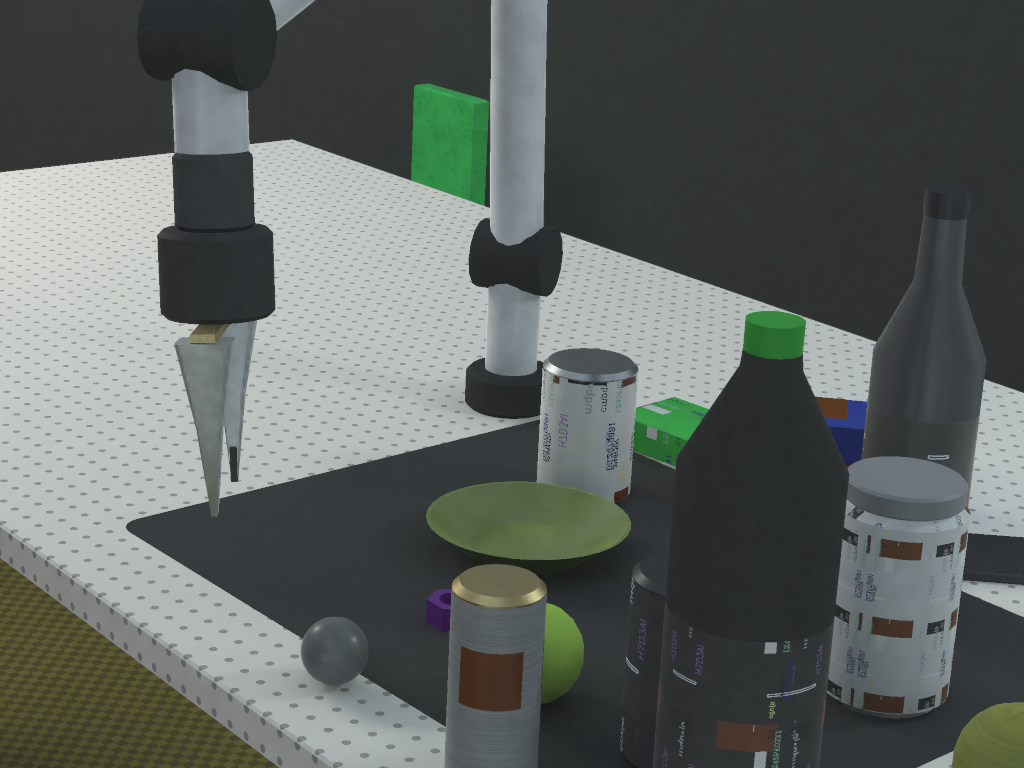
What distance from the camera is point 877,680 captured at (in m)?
1.300

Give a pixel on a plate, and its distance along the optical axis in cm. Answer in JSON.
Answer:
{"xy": [528, 524], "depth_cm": 157.7}

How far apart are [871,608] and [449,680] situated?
0.284 metres

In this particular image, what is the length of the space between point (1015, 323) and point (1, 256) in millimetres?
2615

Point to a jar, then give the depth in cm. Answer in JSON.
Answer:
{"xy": [898, 586], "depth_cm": 127.9}

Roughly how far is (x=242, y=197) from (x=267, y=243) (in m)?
0.033

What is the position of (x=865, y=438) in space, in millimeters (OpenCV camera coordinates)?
(243, 37, 1435)

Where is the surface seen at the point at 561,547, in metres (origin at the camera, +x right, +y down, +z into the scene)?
(0.036, 0.120, 1.538)

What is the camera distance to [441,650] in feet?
4.512

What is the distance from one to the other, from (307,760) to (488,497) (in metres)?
0.383

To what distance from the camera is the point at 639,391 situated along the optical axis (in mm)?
1901

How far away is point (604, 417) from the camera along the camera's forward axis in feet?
5.237

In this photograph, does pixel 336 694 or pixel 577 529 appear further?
pixel 577 529

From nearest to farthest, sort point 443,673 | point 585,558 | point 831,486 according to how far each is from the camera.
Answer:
point 831,486 < point 443,673 < point 585,558

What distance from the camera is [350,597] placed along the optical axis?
1.447 metres

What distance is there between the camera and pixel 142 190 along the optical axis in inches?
99.92

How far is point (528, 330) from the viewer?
5.928 feet

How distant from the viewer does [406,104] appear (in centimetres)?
432.1

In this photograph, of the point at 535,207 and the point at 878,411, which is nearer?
the point at 878,411
